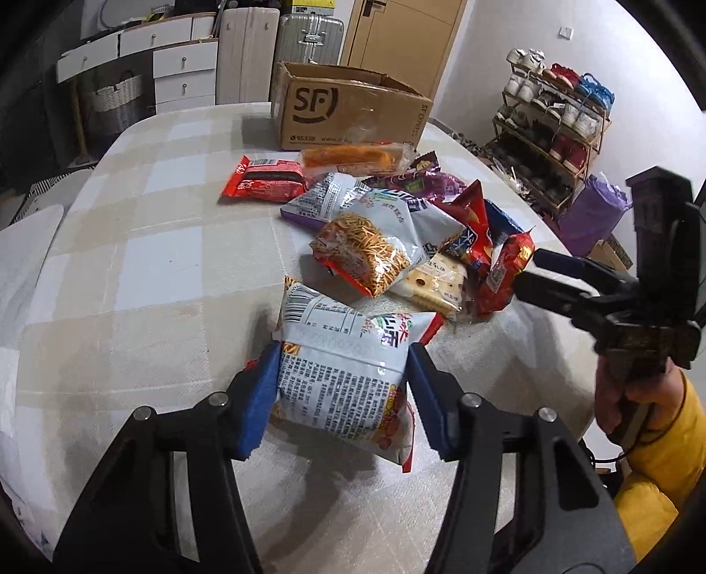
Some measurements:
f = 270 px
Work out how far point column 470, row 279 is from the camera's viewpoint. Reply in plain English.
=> Point column 470, row 279 sits 23.4cm from the camera.
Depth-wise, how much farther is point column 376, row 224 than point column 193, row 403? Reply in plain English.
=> From the viewpoint, point column 376, row 224 is farther than point column 193, row 403 by approximately 4.9cm.
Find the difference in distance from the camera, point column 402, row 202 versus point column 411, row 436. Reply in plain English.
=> The depth of point column 402, row 202 exceeds that of point column 411, row 436 by 8.0cm.
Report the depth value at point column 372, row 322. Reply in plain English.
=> The camera sees point column 372, row 322 at a depth of 11.7cm.
